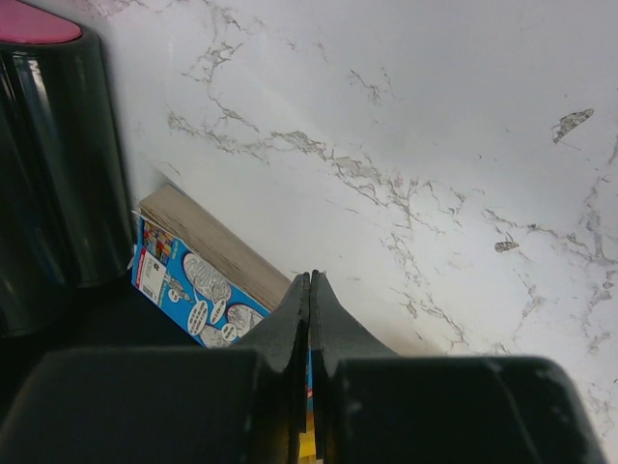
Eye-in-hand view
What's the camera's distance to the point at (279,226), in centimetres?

approx. 25.3 centimetres

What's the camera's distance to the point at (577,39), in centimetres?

approx. 13.2 centimetres

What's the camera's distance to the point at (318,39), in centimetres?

approx. 17.6 centimetres

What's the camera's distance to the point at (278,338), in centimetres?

approx. 8.4 centimetres

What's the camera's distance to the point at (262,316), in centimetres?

approx. 27.5 centimetres

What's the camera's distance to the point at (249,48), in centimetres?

approx. 19.6 centimetres

